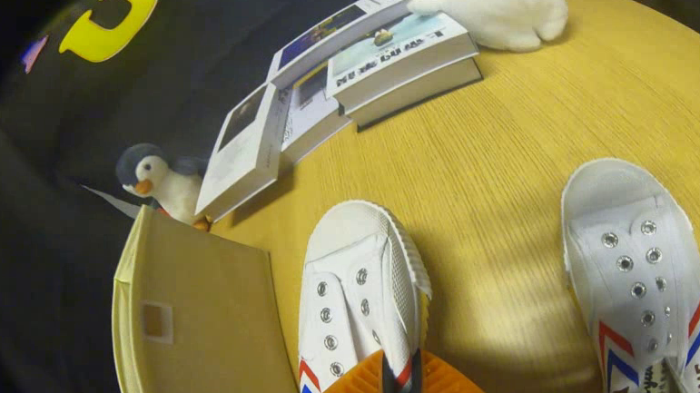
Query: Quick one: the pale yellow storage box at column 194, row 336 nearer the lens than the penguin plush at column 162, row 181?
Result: Yes
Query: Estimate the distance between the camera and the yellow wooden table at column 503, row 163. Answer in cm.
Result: 22.9 centimetres
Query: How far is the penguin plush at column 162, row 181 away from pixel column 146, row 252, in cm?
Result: 28.6 centimetres
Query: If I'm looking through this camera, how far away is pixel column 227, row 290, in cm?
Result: 27.4 centimetres
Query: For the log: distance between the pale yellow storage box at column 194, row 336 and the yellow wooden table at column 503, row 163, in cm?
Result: 31.8 centimetres
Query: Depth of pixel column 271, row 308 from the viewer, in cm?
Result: 30.9 centimetres
